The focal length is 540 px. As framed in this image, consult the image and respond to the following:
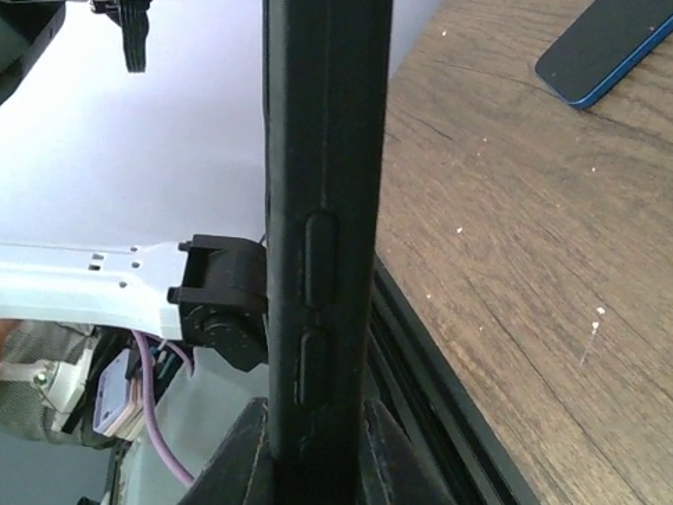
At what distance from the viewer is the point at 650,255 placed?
0.929 ft

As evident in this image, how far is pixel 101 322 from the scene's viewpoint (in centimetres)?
40.9

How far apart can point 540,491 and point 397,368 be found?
0.145 metres

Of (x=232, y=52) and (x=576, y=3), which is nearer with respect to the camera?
(x=576, y=3)

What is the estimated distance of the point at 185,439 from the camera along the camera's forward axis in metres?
0.683

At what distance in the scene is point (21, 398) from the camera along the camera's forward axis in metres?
1.304

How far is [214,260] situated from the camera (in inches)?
16.26

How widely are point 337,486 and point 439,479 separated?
0.288m

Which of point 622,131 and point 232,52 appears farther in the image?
point 232,52

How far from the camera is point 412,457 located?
71mm

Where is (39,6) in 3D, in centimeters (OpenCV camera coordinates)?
(-13.6, -11.3, 23.5)

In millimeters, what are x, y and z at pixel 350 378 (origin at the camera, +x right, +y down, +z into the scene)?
(2, 15, 66)

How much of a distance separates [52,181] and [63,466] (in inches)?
121.48

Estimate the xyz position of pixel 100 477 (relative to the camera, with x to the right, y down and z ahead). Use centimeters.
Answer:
(-141.8, 135.7, 319.9)

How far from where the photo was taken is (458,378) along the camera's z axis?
0.356 meters

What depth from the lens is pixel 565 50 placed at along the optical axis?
38.3 centimetres

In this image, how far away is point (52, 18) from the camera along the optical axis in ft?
0.811

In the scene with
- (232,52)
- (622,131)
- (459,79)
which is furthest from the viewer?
(232,52)

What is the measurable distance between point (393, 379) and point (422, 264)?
94 millimetres

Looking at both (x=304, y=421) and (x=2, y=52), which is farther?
(x=2, y=52)

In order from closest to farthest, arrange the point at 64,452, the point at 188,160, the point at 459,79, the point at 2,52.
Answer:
1. the point at 2,52
2. the point at 459,79
3. the point at 188,160
4. the point at 64,452
